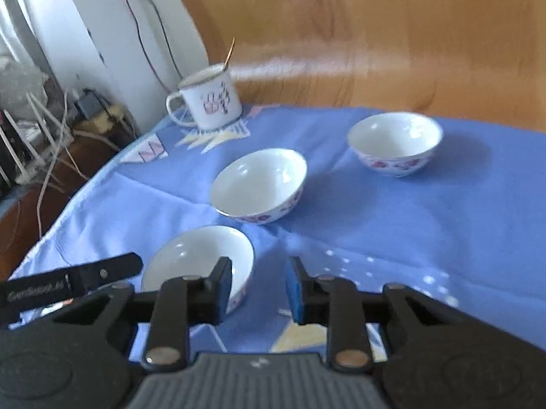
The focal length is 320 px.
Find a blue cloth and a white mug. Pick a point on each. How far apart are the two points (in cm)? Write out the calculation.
Blue cloth: pixel (500, 230), depth ≈ 20.0 cm
White mug: pixel (207, 92), depth ≈ 48.4 cm
Offset in the image plane ≈ 33.0 cm
Depth offset = 48.4 − 20.0 = 28.4 cm
Total distance = √(offset in the image plane² + depth offset²) = √(33.0² + 28.4²) = 43.5 cm
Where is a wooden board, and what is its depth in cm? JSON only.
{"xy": [481, 16], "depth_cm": 27.9}
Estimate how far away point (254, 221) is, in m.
0.28
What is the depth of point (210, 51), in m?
0.63
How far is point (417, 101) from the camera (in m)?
0.39
